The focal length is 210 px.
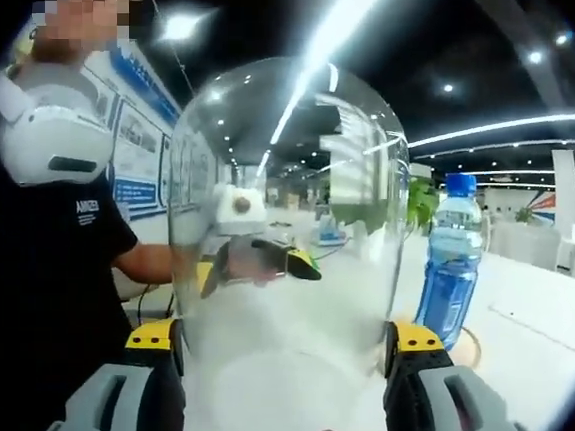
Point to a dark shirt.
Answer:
(66, 265)

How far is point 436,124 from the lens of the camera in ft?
9.98

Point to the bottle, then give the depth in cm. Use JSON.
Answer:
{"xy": [448, 265], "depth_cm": 16.4}

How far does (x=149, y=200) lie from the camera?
2.31m

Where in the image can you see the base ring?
(471, 345)

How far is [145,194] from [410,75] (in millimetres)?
3853

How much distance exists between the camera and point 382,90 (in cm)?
267.7

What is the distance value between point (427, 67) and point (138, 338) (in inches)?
128.70

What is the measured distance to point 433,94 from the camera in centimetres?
228.4

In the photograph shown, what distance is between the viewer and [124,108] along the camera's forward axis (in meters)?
1.42

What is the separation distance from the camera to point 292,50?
2.08 metres

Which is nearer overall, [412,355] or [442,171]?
[412,355]

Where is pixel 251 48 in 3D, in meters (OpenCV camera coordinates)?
(-0.454, -2.166, 2.077)

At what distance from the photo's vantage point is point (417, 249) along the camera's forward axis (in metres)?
0.81

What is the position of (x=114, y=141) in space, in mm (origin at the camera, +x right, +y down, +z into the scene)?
(-1579, -696, 1367)

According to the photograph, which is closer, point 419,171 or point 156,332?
point 156,332

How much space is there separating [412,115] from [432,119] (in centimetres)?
41.3

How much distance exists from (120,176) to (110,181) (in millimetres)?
199

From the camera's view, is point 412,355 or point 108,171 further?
point 108,171

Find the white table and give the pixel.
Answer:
[516, 325]

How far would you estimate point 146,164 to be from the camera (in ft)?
7.04
